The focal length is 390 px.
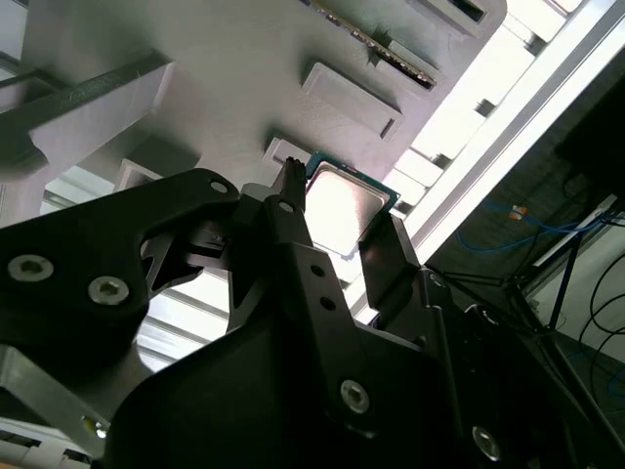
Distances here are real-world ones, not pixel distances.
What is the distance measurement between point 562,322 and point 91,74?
1.53 m

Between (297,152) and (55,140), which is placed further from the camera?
(297,152)

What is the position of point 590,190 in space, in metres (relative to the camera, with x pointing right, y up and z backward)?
(0.858, 0.127, -1.176)

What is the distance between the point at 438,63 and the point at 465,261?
1.24m

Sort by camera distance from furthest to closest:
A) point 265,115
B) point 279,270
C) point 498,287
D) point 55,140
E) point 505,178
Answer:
point 498,287, point 505,178, point 265,115, point 55,140, point 279,270

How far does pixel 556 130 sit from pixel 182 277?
4.107ft

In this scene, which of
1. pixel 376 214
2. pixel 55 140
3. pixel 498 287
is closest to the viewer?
pixel 55 140

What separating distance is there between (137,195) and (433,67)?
0.17m

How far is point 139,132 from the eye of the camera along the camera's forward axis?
0.24m

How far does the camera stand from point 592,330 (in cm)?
133.2

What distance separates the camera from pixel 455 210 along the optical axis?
0.881 ft

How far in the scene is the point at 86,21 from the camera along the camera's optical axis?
205mm

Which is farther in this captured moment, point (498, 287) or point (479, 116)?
point (498, 287)

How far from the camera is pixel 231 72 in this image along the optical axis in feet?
0.71

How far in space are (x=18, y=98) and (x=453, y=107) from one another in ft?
0.80

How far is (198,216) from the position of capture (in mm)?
104

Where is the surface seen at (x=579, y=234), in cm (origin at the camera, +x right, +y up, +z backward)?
(70.1, -0.7, -100.1)

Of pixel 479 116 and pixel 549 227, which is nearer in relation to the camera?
pixel 479 116

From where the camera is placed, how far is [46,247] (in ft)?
0.23

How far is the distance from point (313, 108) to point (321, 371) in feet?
0.61

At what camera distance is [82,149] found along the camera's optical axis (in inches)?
6.08

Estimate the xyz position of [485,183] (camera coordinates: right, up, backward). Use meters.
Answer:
(0.116, 0.032, -0.257)

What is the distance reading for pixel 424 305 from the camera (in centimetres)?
11.0
